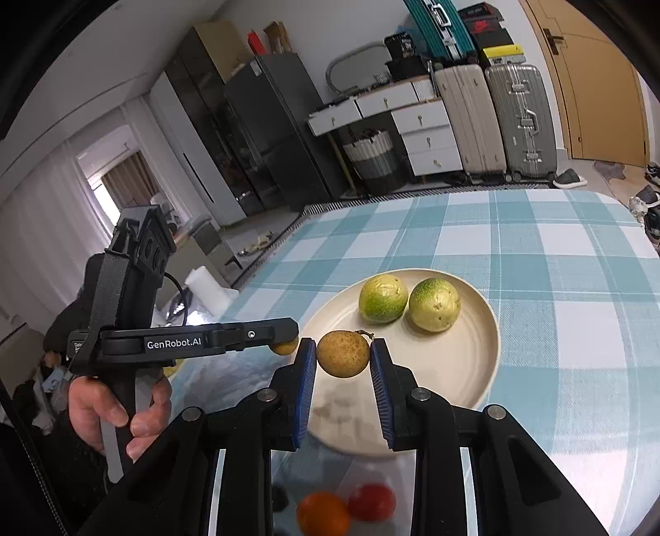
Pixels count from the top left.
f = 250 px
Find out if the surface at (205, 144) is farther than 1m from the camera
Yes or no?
Yes
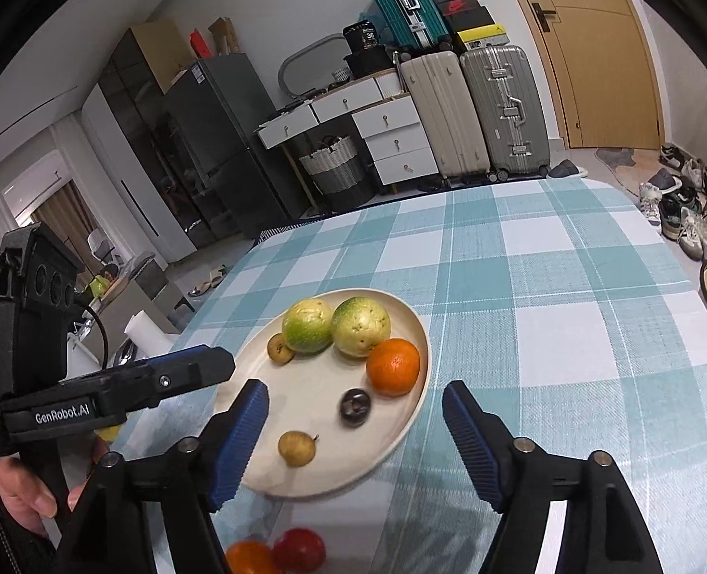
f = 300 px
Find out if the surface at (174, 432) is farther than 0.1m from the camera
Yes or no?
Yes
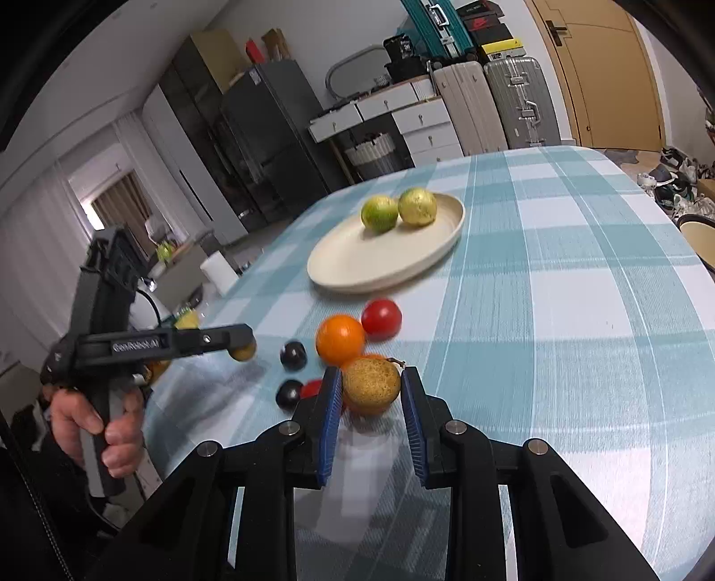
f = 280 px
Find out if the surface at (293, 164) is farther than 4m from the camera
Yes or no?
No
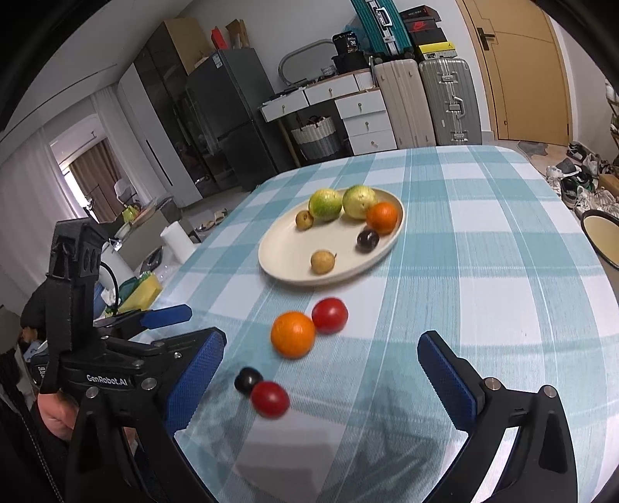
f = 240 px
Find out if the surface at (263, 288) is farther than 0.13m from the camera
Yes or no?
Yes
